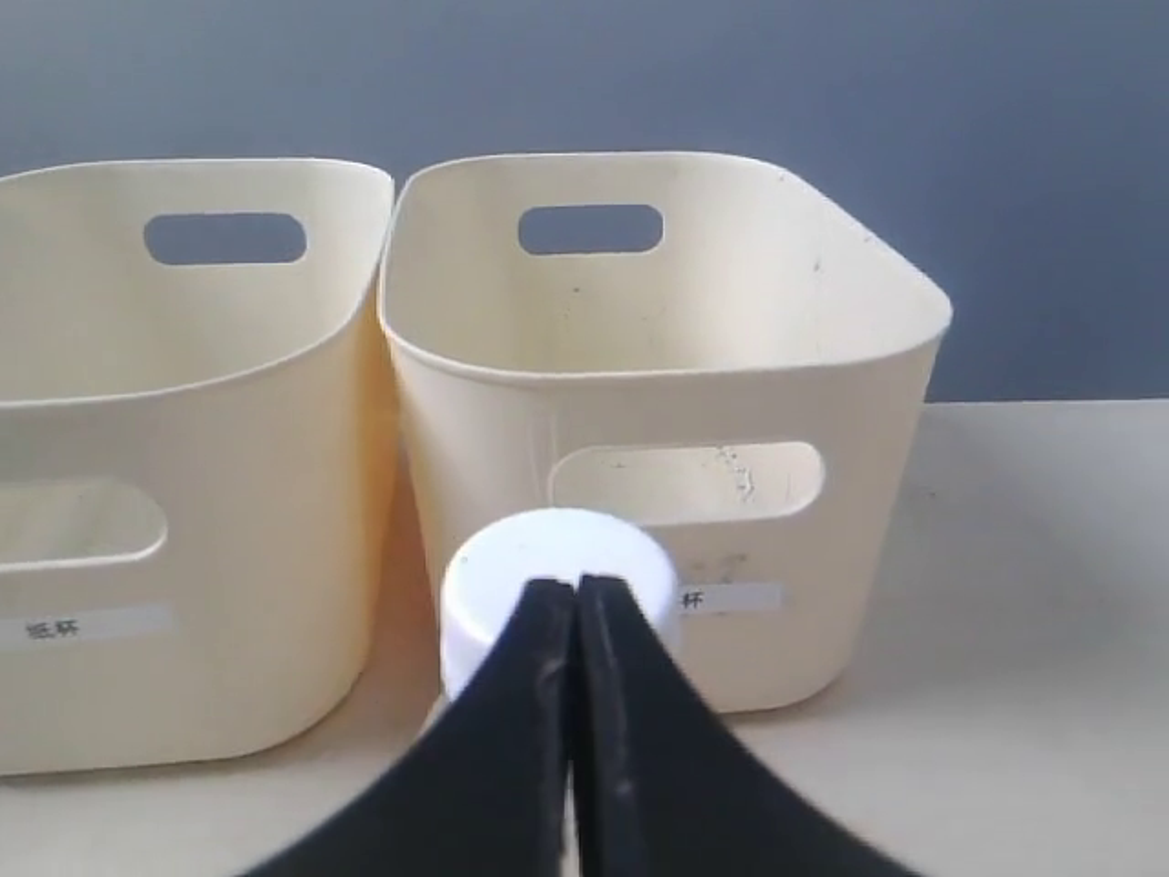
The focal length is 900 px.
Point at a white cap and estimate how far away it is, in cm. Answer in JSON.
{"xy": [545, 543], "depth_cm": 15.4}
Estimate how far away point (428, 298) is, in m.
0.39
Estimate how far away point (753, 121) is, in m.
0.73
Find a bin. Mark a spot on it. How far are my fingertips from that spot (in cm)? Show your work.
Where the fingertips would meet: pixel (577, 639), depth ≈ 12.0 cm
Bin: pixel (713, 384), depth ≈ 23.6 cm
Ahead = object depth - fingertip depth = 23.6 - 12.0 = 11.6 cm
Right of the fingertips ≈ 3.5 cm
Down from the fingertips ≈ -3.6 cm
Straight-line distance = √(ahead² + right² + down²) = √(11.6² + 3.5² + (-3.6)²) = 12.6 cm
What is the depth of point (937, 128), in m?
0.73
